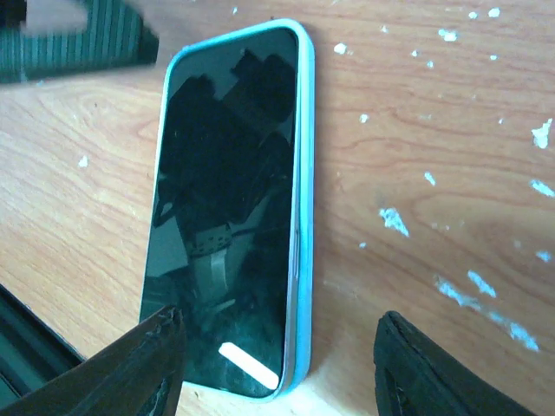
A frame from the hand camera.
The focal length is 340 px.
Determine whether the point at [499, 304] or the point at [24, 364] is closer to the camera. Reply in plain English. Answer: The point at [499, 304], it seems.
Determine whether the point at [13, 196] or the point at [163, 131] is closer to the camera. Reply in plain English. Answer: The point at [163, 131], it seems.
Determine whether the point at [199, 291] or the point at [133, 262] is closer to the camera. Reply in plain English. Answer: The point at [199, 291], it seems.
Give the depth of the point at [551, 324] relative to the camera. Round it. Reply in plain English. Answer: Looks like 4 in.
